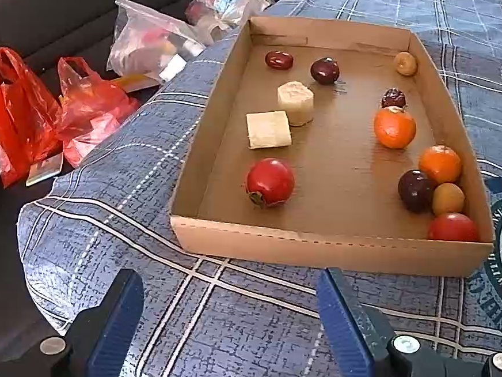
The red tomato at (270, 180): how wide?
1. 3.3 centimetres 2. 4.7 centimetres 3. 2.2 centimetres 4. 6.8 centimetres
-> 1
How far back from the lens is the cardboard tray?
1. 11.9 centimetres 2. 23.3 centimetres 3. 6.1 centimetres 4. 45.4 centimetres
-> 2
